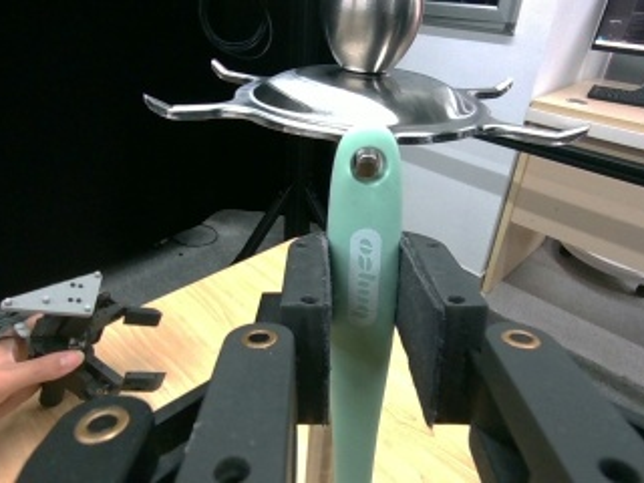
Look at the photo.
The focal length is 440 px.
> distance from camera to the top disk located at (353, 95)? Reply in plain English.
The estimated depth of the top disk located at (353, 95) from the camera is 127 millimetres.
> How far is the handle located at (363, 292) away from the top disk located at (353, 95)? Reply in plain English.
The distance from the handle located at (363, 292) to the top disk located at (353, 95) is 60 millimetres.
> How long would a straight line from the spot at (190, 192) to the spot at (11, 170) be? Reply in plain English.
The distance of the spot at (190, 192) from the spot at (11, 170) is about 652 millimetres.
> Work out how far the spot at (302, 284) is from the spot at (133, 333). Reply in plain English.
The spot at (302, 284) and the spot at (133, 333) are 584 millimetres apart.
